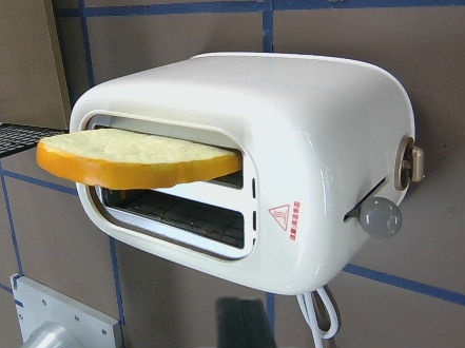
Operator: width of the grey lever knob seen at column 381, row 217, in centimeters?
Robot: 2.3 centimeters
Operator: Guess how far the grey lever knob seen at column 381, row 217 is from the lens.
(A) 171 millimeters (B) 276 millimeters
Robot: B
